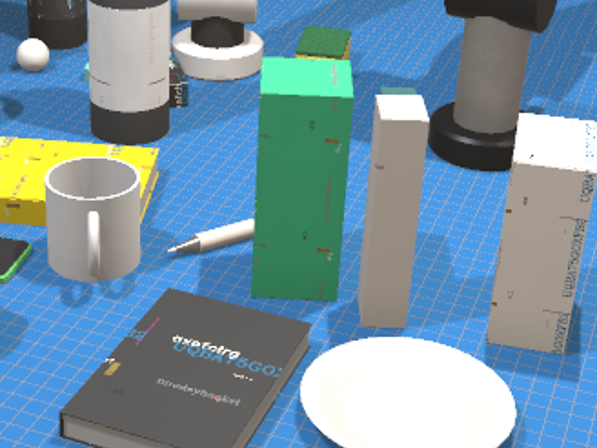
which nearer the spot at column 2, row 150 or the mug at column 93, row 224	the mug at column 93, row 224
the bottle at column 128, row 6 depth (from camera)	1.30 m
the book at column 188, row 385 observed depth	0.97 m
